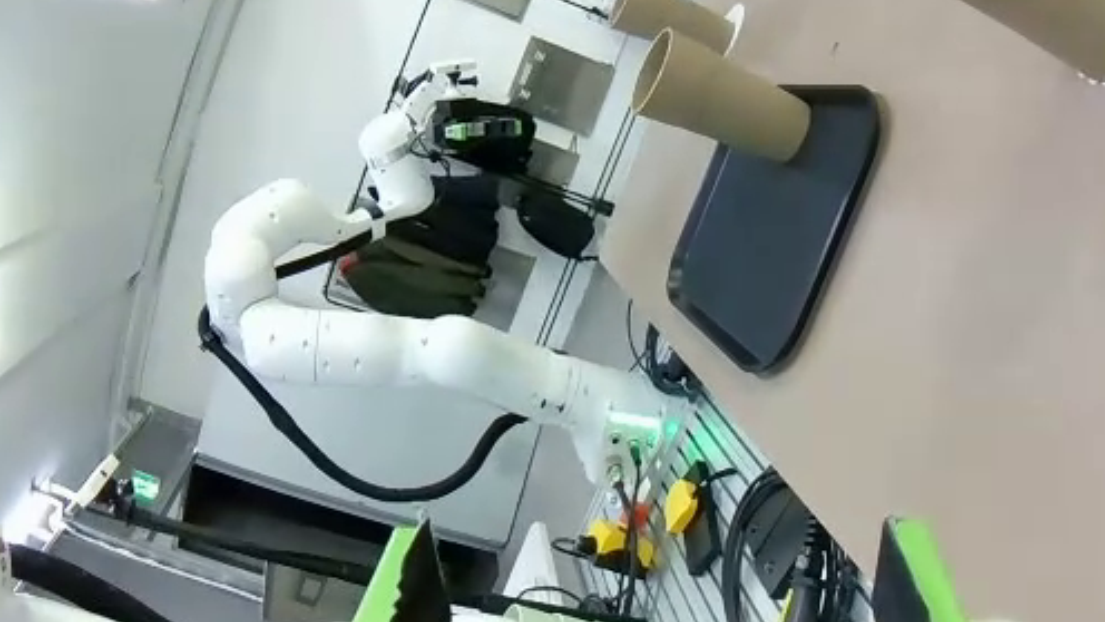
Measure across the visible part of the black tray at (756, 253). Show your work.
Physical size ≈ 26.8 cm
Opposite edges: (717, 344), (825, 85)
Apparent size = √((825 − 717)² + (344 − 85)²) = 281 px
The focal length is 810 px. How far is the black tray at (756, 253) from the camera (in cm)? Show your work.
Depth = focal length × physical size ÷ apparent size = 810 × 26.8 ÷ 281 = 77.3 cm
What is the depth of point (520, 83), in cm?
439.0
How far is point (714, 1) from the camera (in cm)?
118.5
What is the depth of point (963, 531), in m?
0.416
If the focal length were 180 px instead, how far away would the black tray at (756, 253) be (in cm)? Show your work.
Depth = focal length × physical size ÷ apparent size = 180 × 26.8 ÷ 281 = 17.2 cm
